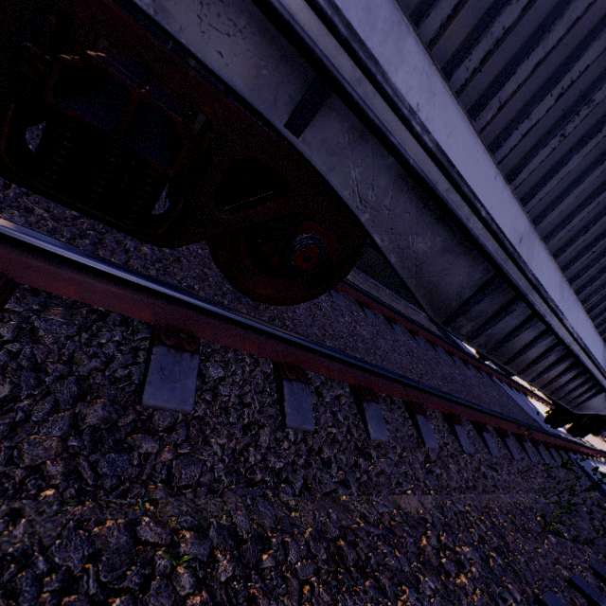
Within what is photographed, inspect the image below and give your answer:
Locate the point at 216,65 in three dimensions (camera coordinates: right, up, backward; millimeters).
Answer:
(-310, 849, -1085)

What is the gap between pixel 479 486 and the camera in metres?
2.80

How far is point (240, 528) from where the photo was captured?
1.18m

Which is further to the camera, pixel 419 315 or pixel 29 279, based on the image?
pixel 419 315

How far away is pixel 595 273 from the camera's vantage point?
9.71 ft

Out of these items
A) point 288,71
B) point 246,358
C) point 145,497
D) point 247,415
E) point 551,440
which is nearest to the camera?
point 145,497

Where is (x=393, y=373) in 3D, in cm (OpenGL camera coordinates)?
(79, -61, -264)

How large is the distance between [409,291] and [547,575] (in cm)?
234

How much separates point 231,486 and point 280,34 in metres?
1.77

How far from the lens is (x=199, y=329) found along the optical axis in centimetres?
165

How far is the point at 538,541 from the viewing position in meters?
2.63

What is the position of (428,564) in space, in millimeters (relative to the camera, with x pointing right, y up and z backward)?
(669, -1396, -1615)

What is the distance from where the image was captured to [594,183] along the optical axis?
87.0 inches

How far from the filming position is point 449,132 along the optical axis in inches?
57.1

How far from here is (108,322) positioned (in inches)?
55.3

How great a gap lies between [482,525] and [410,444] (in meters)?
0.72

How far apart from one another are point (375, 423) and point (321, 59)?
2.16 m

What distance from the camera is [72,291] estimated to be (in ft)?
4.30

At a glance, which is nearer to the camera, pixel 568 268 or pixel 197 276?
pixel 197 276

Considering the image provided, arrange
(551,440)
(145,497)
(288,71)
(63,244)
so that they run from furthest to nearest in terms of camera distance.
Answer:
(551,440) > (63,244) > (288,71) > (145,497)

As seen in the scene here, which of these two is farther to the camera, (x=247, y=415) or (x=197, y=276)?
(x=197, y=276)

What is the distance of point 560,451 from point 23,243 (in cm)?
836

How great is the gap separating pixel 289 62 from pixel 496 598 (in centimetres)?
285
